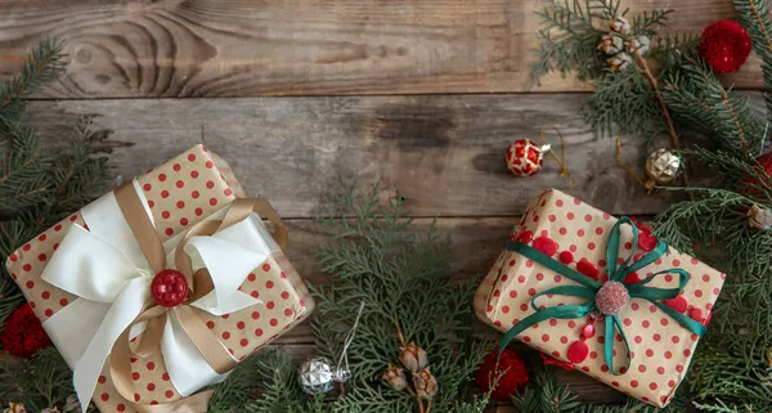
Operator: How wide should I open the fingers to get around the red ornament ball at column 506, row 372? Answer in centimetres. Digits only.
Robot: 4.7
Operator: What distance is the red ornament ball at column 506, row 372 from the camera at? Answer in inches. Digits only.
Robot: 34.8
